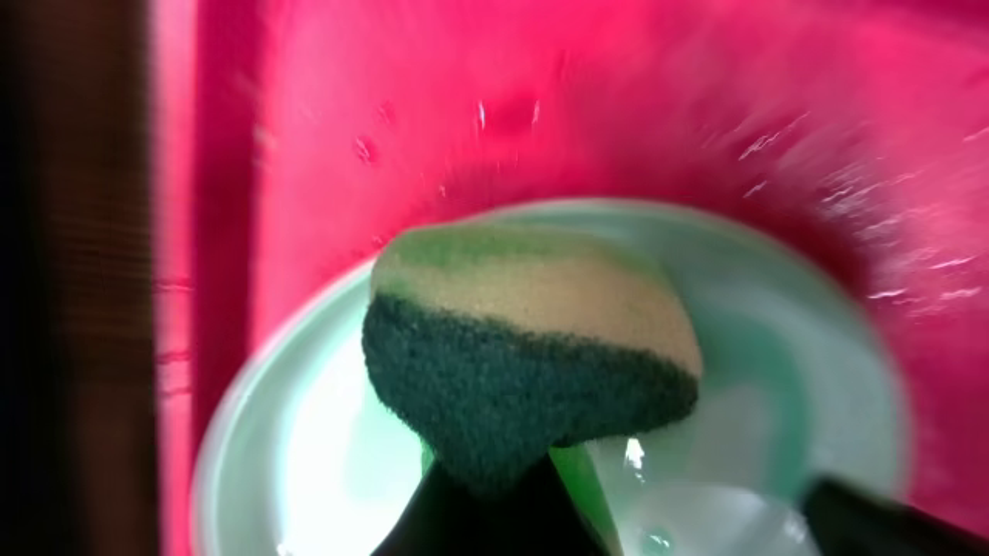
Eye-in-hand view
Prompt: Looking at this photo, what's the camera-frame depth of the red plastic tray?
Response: 11.1 cm

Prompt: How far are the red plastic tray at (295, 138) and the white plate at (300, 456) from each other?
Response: 8.4 cm

